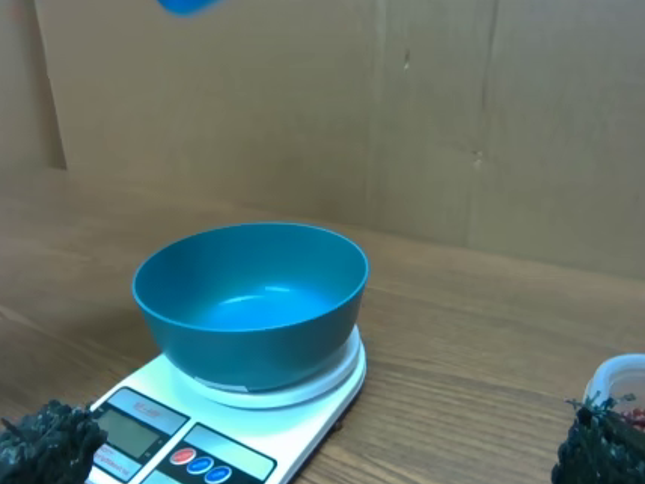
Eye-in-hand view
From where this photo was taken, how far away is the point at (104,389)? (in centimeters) 38.9
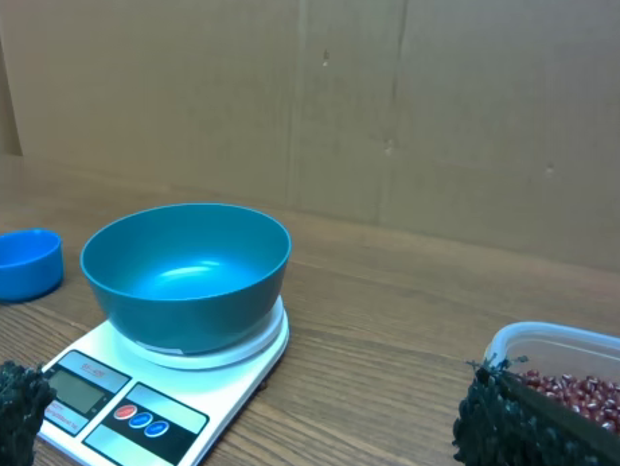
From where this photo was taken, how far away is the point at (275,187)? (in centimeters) 70.2
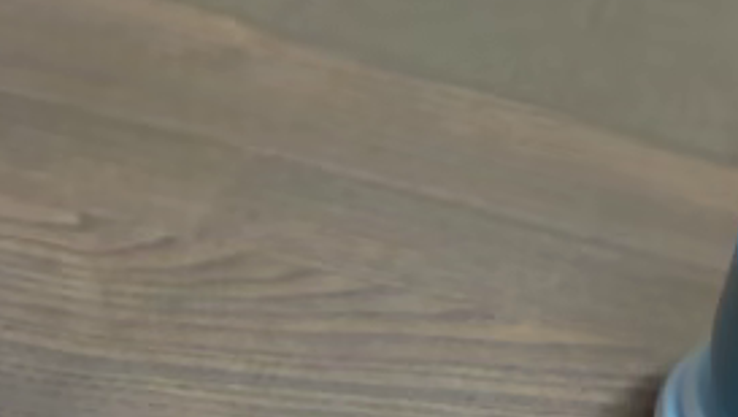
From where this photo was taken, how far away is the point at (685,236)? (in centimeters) 52.0
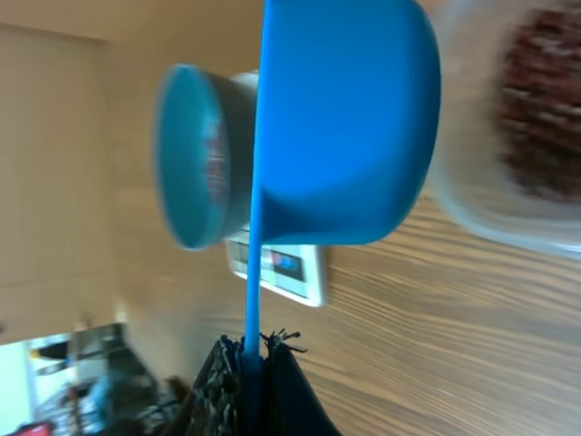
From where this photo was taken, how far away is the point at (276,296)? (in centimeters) 44.6
